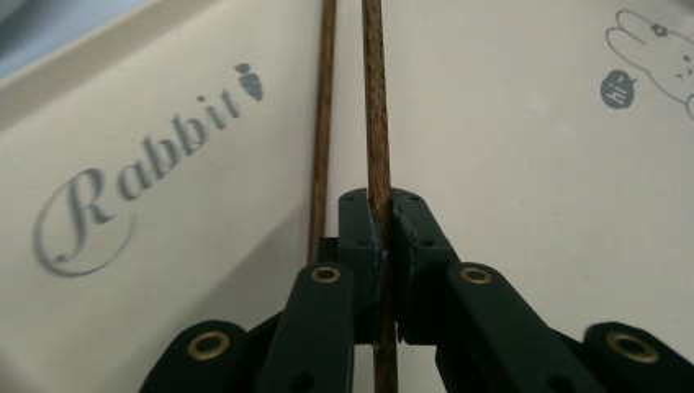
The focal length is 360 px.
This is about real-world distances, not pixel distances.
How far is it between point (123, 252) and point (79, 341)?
0.028 meters

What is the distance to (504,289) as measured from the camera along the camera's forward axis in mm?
64

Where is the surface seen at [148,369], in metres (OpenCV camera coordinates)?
(-0.061, 0.053, 0.109)

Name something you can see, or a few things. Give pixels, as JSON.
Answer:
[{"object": "brown chopstick", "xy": [375, 105]}]

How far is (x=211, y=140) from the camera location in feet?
0.461

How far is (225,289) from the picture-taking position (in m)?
0.121

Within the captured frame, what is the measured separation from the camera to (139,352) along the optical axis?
0.110m

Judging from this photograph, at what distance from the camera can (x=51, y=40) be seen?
0.145 m

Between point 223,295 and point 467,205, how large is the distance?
0.334 feet

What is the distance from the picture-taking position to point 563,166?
0.167m

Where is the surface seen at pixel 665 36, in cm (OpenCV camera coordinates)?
(19.7, -9.9, 21.9)

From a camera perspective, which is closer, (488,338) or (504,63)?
(488,338)

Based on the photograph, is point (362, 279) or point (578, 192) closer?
point (362, 279)

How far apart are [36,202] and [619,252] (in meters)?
0.228

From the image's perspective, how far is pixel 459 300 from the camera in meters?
0.061

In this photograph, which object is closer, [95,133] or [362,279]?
[362,279]

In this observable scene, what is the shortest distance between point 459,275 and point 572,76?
0.588 feet

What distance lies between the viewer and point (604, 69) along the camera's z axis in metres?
0.198
